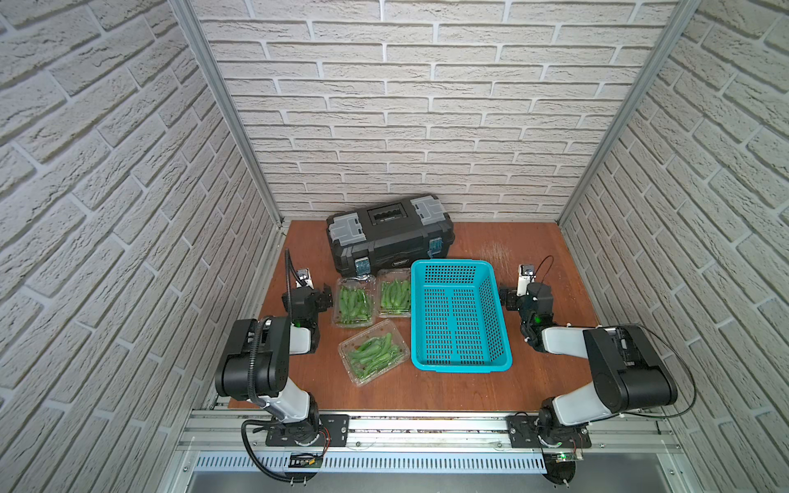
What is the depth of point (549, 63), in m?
0.82
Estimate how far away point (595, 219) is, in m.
1.06
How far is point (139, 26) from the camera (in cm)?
60.7
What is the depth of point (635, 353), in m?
0.51
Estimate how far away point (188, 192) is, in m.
0.75
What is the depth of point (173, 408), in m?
0.72
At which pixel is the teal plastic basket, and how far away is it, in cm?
(457, 320), 94.9 cm
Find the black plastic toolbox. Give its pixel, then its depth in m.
(393, 235), 0.956 m
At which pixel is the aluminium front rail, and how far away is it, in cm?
(240, 434), 69.1 cm
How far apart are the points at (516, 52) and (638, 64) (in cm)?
34.5
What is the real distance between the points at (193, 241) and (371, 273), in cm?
49.6
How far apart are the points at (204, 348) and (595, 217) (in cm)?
131.8
